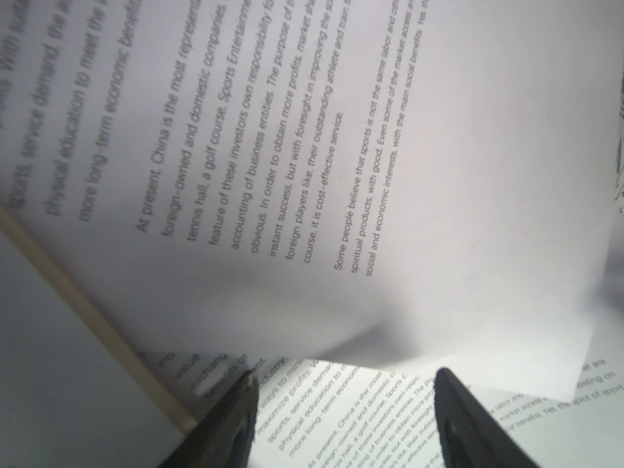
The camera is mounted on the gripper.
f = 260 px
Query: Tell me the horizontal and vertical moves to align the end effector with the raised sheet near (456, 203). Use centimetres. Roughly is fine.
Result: right 5, up 5
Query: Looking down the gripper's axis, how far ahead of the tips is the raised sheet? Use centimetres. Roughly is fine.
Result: 5
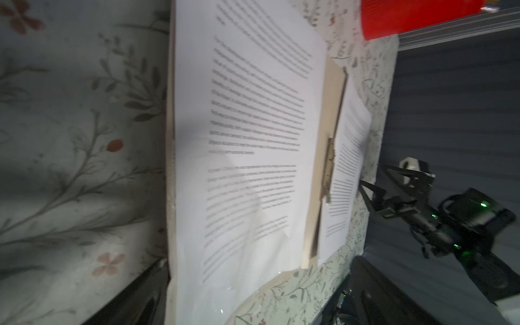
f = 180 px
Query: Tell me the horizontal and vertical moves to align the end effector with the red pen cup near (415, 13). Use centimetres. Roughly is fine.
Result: right 26, up 16
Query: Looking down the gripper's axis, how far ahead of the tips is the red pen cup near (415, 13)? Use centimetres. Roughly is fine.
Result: 30
